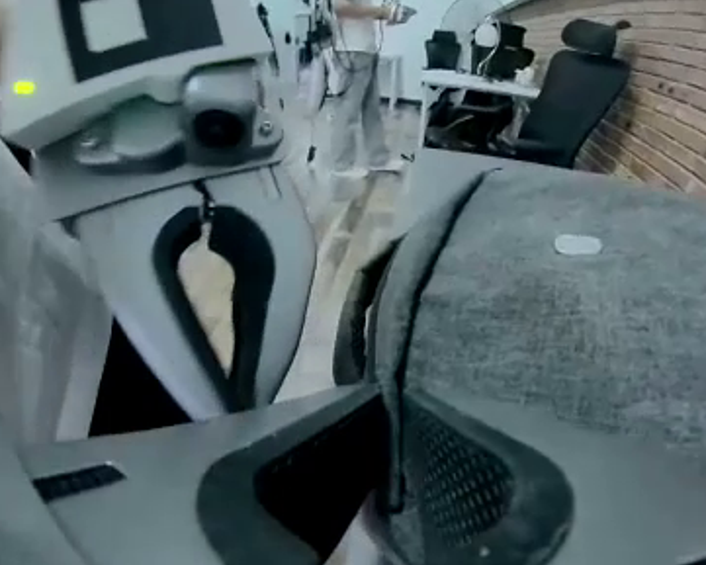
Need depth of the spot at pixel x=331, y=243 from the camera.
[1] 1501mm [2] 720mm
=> [1] 1501mm
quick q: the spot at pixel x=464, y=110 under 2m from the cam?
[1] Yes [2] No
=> [1] Yes
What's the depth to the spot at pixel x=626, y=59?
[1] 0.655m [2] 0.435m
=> [1] 0.655m
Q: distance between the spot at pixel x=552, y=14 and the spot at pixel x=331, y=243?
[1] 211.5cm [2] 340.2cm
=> [1] 211.5cm
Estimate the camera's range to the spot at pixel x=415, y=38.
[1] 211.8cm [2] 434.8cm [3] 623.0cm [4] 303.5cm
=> [4] 303.5cm
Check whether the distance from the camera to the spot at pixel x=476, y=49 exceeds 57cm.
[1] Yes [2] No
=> [1] Yes
